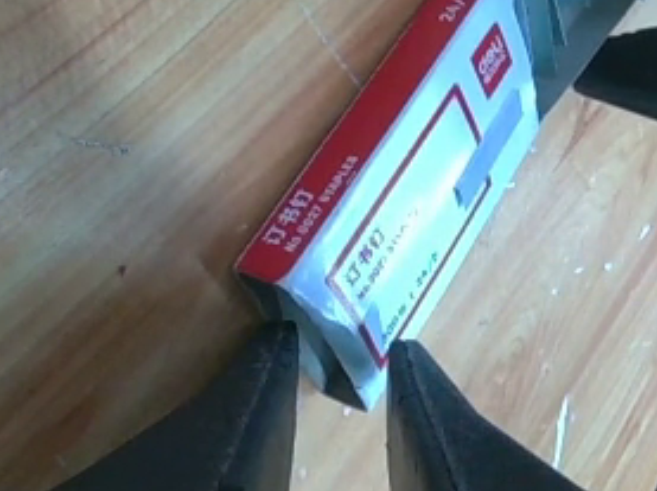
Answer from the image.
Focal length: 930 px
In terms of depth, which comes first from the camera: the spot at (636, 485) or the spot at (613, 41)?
spot at (613, 41)
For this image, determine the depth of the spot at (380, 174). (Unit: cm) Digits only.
14.4
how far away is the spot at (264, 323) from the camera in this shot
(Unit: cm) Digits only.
14.6
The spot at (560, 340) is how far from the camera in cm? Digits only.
25.2
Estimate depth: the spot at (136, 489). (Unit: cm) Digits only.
8.3
